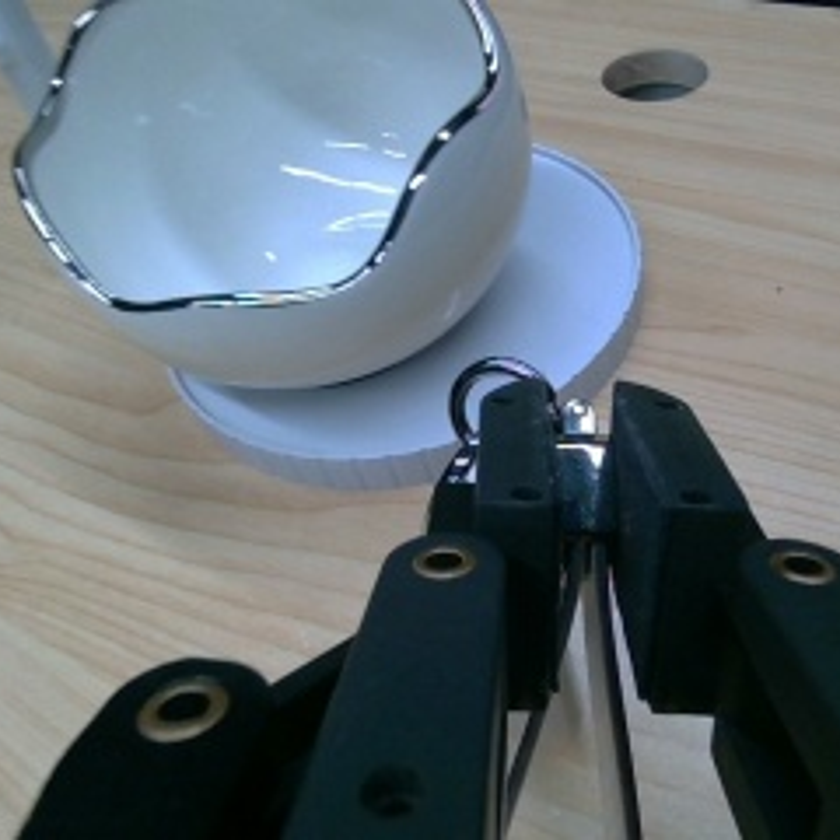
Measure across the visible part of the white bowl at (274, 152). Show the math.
Real size ≈ 12.8 cm
Edges: (19, 194), (523, 194)
Size in pixels = 523 - 19 = 504 px
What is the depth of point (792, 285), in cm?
25.8
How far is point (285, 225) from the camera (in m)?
0.252
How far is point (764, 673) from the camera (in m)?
0.068
